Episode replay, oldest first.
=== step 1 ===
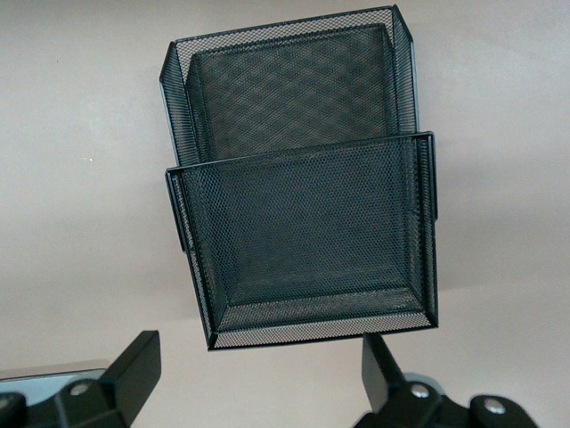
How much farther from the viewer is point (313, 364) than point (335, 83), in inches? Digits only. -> 3.9
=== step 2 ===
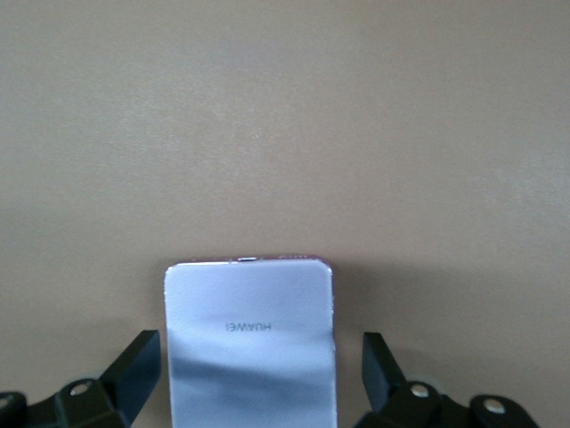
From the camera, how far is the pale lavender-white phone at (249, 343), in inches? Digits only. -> 5.9
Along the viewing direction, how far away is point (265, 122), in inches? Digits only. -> 6.6
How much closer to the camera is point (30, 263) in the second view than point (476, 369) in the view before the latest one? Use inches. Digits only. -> 14.3
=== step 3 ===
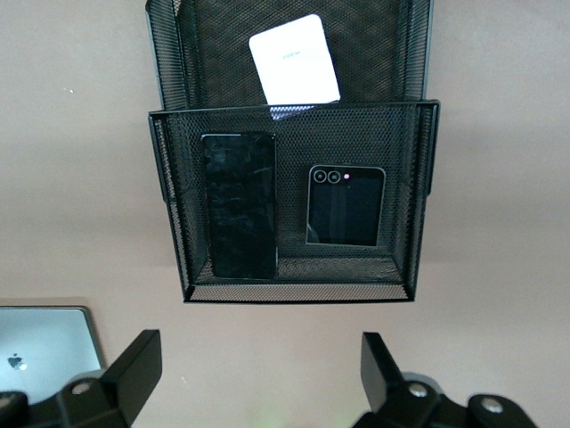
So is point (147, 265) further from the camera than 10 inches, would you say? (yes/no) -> yes
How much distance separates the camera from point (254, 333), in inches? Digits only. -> 22.3
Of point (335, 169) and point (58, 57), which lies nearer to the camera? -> point (335, 169)
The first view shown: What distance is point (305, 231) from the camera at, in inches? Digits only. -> 19.1
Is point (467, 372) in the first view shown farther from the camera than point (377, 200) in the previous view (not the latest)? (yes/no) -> yes
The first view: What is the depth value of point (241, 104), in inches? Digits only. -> 17.8
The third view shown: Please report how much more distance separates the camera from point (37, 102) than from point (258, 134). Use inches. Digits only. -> 5.2
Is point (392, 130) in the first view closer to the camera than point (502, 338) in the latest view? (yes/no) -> yes
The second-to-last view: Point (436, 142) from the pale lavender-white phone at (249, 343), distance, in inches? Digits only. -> 5.1
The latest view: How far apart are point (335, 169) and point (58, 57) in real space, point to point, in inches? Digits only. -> 15.1
